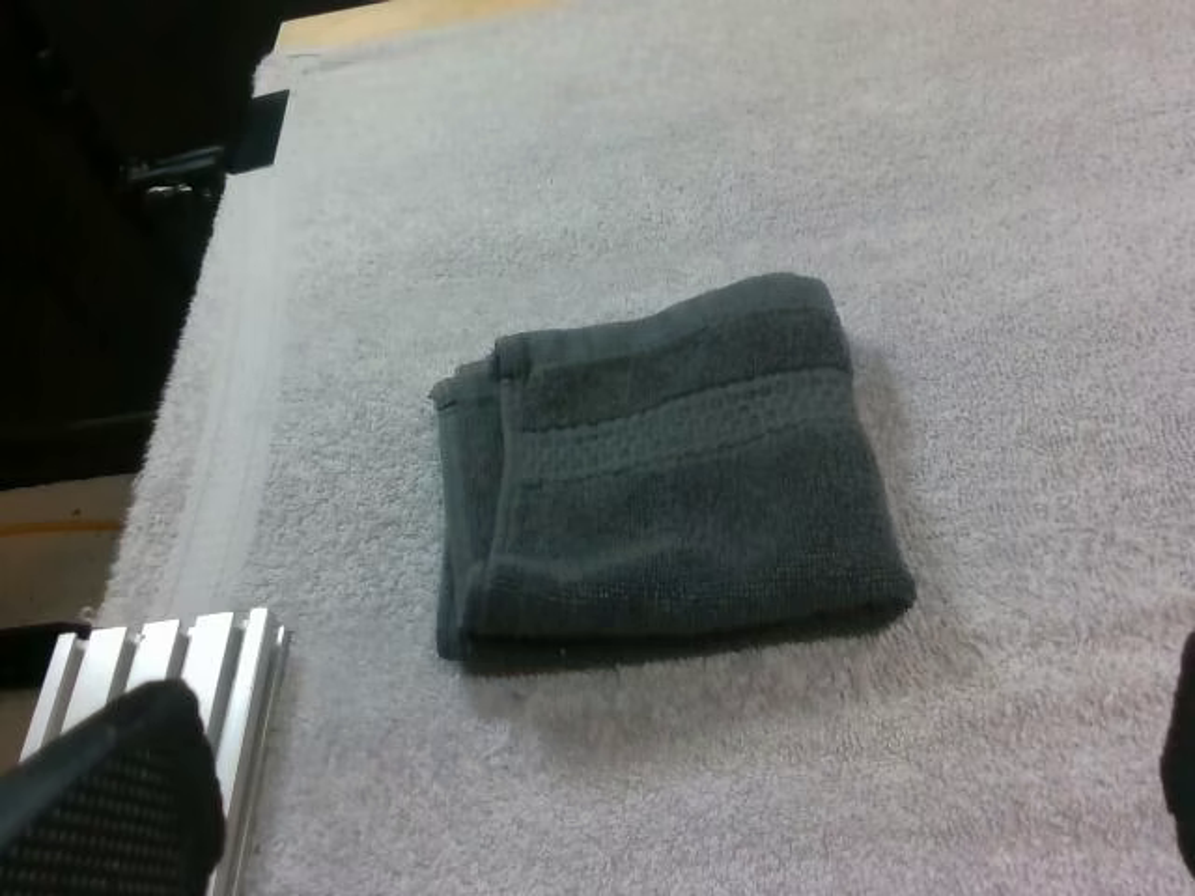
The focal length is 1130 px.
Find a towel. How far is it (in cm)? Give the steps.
Location: (661, 480)
Edge pixels: (444, 502), (866, 440)
Size in pixels = √((866 - 444)² + (502 - 440)²) = 427 px
Actual size ≈ 12.9 cm
Distance from the camera = focal length · actual size / size in pixels = 1130 · 12.9 / 427 = 34.1 cm
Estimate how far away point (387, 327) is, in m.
0.413
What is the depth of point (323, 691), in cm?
32.8
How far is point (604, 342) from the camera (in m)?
0.376
